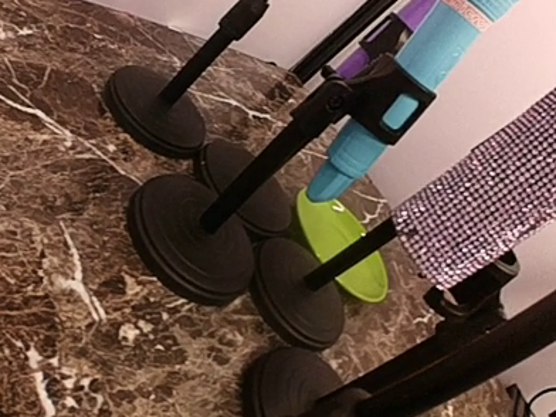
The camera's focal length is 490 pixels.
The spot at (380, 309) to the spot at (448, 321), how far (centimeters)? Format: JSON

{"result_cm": 28}

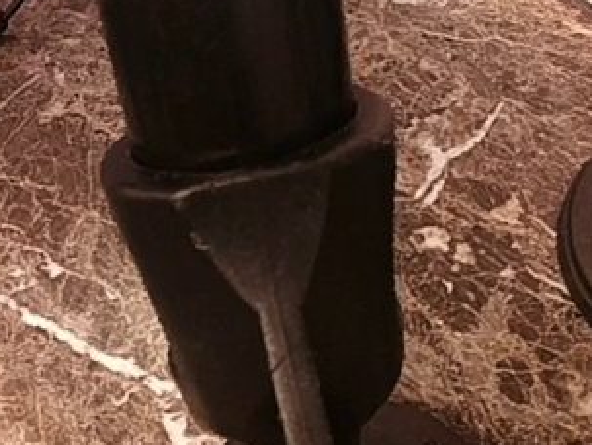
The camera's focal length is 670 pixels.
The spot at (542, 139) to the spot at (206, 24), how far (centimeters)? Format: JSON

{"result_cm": 27}

